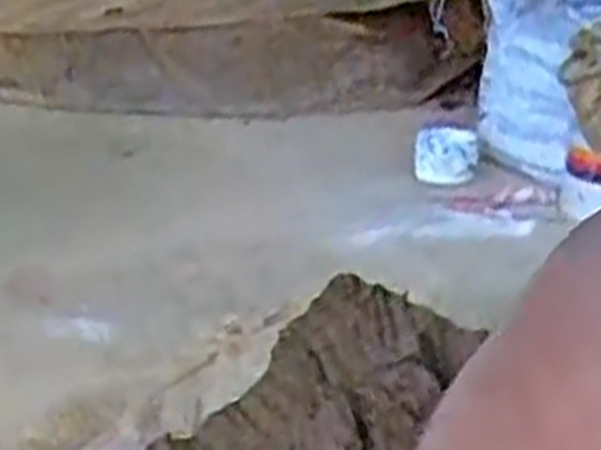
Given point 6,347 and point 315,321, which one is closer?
point 315,321

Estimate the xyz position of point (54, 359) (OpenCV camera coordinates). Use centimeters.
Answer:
(-25.7, 14.1, 124.0)

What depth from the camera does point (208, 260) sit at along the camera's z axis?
60.76 inches

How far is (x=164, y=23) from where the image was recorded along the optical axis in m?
2.140

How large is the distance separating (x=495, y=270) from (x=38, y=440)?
721mm

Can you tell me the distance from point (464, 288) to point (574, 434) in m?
1.339

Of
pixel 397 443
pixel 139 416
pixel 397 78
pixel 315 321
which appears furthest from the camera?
pixel 397 78

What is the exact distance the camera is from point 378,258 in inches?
62.34

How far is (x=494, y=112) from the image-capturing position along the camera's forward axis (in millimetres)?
1830

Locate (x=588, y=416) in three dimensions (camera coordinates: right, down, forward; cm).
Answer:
(5.1, 3.4, 21.0)

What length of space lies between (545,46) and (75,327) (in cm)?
91.5

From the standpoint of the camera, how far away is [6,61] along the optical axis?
2.314 m

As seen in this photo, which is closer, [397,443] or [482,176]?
[397,443]

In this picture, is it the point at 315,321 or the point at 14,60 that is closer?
the point at 315,321

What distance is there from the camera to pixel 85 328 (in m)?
1.298

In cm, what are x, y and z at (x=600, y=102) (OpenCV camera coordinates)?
(39.6, -16.3, 154.1)

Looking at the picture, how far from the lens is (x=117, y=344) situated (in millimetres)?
1355

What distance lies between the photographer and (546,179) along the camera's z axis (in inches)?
66.75

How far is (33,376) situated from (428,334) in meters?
0.462

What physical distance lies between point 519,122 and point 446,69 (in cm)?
50.9

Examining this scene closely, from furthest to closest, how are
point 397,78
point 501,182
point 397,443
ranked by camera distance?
point 397,78
point 501,182
point 397,443

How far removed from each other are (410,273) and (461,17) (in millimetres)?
910

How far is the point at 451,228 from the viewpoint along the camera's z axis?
1.643 m
